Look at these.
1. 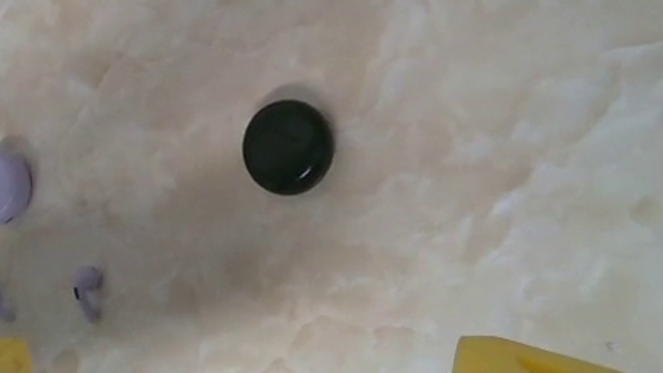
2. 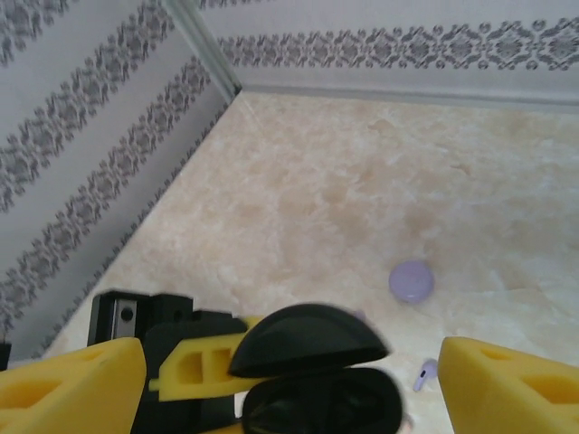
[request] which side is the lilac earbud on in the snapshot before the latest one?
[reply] left
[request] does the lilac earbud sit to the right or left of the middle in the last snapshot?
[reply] right
